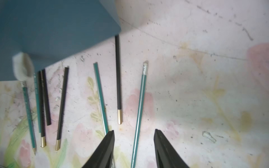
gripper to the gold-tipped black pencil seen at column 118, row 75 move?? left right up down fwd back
2.8cm left; 2.2cm up; 9.4cm forward
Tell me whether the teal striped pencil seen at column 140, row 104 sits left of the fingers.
no
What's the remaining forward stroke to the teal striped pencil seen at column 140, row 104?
~6.4cm
